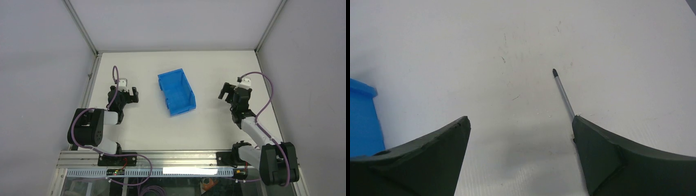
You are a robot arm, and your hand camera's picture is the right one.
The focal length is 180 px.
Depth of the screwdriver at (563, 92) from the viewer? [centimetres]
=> 24.9 cm
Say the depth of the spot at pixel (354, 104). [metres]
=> 0.247 m
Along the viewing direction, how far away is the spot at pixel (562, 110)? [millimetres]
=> 243 mm
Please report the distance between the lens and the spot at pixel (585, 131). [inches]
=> 4.8 in
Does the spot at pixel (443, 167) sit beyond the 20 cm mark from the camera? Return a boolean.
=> False
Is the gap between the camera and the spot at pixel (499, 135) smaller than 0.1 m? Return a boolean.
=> False
